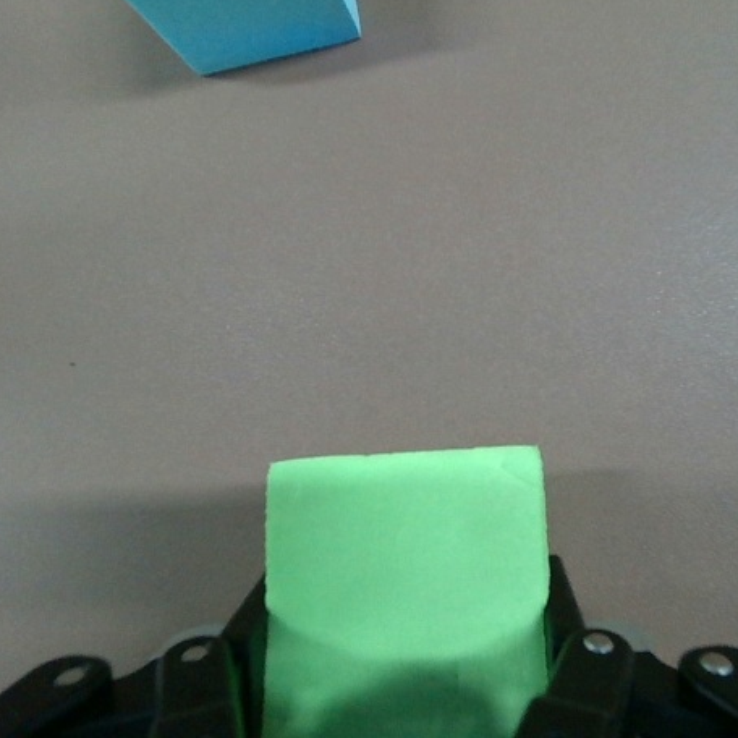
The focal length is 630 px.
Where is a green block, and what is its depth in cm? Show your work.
Location: (410, 559)
Edge pixels: (267, 592), (546, 592)
Apparent size = 546 - 267 = 279 px
Physical size ≈ 5.6 cm
Depth = focal length × physical size / apparent size = 630 × 5.6 / 279 = 12.6 cm
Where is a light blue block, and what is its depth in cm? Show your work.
Location: (225, 13)
Edge pixels: (143, 17), (358, 17)
Apparent size = 358 - 143 = 215 px
Physical size ≈ 6.2 cm
Depth = focal length × physical size / apparent size = 630 × 6.2 / 215 = 18.2 cm
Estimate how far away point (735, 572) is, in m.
0.18
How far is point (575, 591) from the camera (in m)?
0.18
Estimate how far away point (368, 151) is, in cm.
20.3
